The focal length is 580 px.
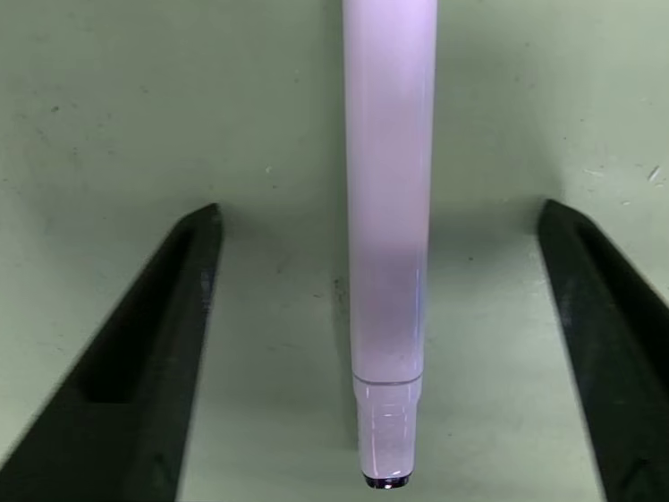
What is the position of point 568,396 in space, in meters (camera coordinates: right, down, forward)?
(0.059, 0.037, 0.147)

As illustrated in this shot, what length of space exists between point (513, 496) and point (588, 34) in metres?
0.124

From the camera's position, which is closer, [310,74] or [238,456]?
[310,74]

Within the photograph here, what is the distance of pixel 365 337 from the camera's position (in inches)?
4.78

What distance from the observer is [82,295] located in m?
0.135

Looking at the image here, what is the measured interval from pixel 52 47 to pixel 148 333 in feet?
0.196

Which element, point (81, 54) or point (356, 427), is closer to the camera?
point (81, 54)

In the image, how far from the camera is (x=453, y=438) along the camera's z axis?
0.154 metres

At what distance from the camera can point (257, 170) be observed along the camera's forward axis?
0.120 meters

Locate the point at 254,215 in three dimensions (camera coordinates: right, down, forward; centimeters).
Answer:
(-1.7, -0.8, 12.4)

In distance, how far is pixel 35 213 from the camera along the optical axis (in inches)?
4.91

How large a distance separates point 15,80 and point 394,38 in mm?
74

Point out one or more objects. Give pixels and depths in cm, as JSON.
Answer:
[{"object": "marker", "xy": [388, 195], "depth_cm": 10.6}]

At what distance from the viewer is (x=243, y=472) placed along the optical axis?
16.1 cm

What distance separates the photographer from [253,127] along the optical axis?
11.5cm

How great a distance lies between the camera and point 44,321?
0.138 meters

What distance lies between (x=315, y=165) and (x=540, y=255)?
0.053 meters

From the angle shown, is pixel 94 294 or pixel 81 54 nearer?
pixel 81 54
